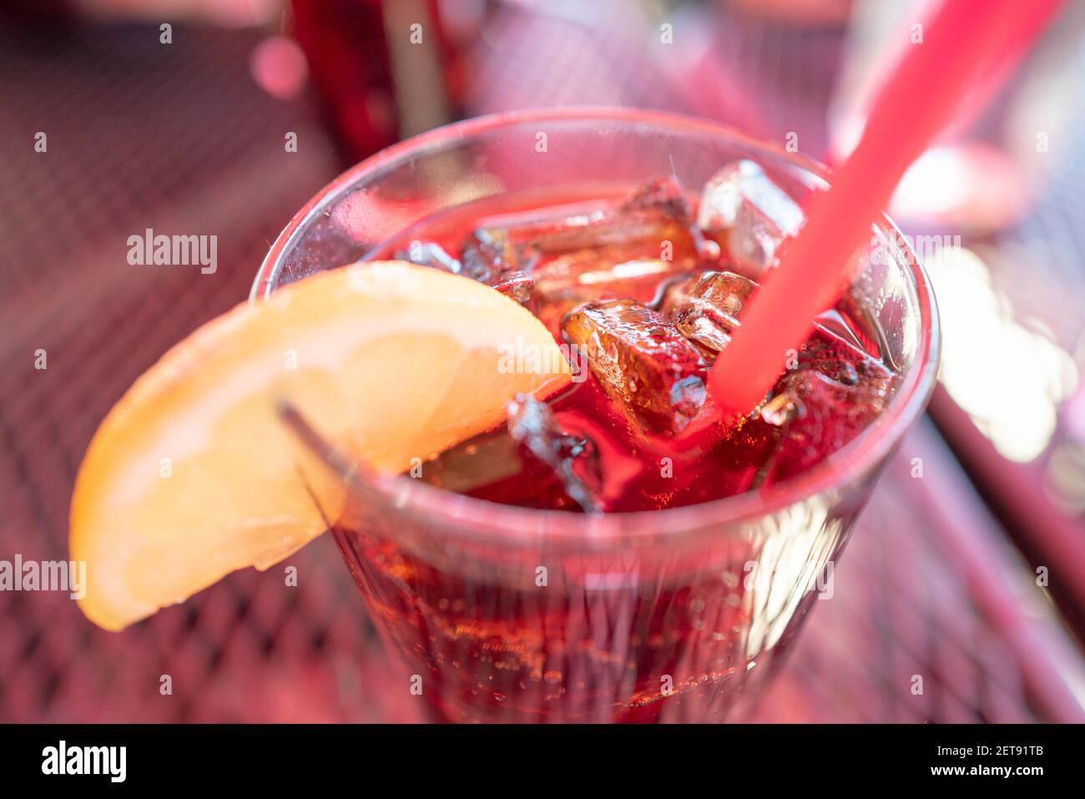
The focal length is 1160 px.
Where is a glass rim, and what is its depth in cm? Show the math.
Location: (668, 518)
Edge pixels: (271, 246), (895, 442)
Span in pixels = √((895 - 271)² + (442 - 246)²) = 654 px
True span ≈ 7.2 cm
Distance from the camera = focal length × true span / span in pixels = 1160 × 7.2 / 654 = 12.8 cm
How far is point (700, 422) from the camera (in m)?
0.154
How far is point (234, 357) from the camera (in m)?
0.127
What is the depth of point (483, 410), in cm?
15.2
